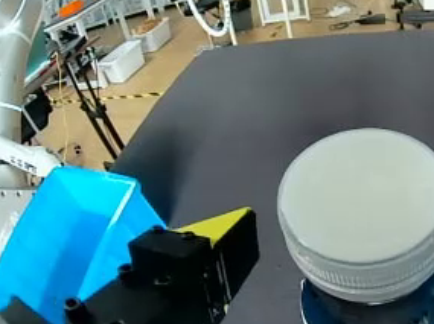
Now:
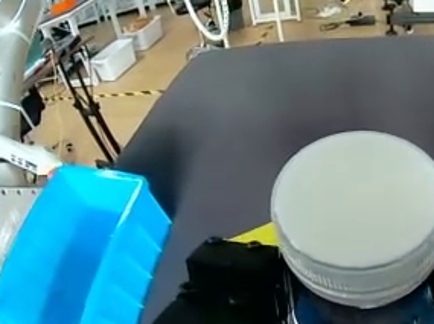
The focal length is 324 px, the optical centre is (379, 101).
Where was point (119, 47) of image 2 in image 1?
[127, 49]
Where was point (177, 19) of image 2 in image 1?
[185, 20]
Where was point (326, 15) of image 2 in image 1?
[336, 15]
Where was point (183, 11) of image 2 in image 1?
[189, 11]
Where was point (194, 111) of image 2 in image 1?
[195, 111]
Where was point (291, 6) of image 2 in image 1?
[300, 6]
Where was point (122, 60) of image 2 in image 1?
[131, 62]
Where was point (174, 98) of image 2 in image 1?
[175, 97]
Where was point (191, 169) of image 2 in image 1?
[190, 171]
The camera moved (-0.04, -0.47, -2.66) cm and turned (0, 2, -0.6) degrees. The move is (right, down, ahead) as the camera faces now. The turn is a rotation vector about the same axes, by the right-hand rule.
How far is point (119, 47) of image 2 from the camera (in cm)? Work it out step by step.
Same point in image 1: (127, 49)
Lens distortion: too large to triangulate
Depth ≈ 204.6 cm
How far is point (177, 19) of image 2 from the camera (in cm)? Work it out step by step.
Same point in image 1: (185, 20)
Lens distortion: too large to triangulate
Depth ≈ 304.4 cm
